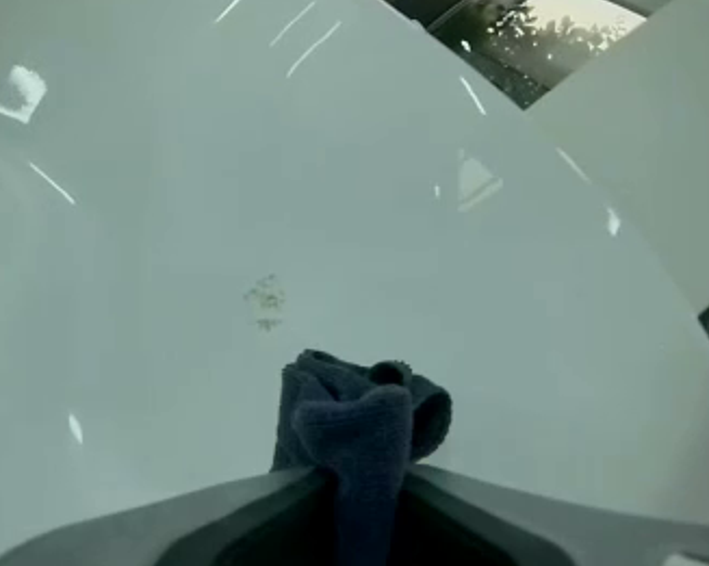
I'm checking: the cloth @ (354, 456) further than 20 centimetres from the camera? nope
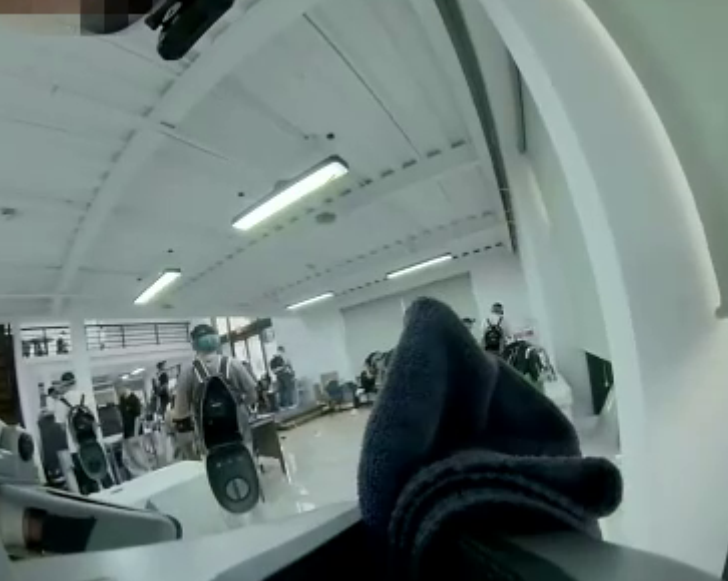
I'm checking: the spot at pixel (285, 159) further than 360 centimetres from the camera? nope
